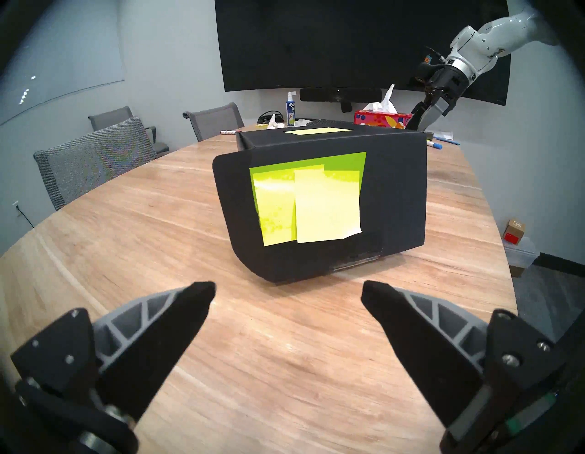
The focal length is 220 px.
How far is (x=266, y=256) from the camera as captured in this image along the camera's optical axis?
0.812 feet

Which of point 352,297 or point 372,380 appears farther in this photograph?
point 352,297

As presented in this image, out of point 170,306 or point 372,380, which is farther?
point 372,380

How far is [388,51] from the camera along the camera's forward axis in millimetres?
947

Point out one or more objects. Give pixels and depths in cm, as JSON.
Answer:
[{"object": "box", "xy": [392, 197], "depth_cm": 26.8}]

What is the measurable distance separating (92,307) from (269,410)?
0.910 feet

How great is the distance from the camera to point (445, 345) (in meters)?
0.058

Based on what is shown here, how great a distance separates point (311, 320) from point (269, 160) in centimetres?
18.2

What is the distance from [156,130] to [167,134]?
0.564 ft

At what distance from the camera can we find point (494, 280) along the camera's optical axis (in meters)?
0.276

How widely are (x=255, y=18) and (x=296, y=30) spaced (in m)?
0.279

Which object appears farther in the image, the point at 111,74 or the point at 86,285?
the point at 111,74

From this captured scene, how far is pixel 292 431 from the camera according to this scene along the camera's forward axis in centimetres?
16.0

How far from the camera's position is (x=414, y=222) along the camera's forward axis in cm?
28.7

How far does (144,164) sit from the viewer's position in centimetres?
80.2

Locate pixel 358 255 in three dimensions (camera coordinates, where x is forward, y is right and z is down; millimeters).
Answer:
(276, 85, 37)

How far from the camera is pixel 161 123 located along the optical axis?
2.010 meters

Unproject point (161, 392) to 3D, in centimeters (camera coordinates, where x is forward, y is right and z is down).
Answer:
(18.3, -12.6, 16.2)
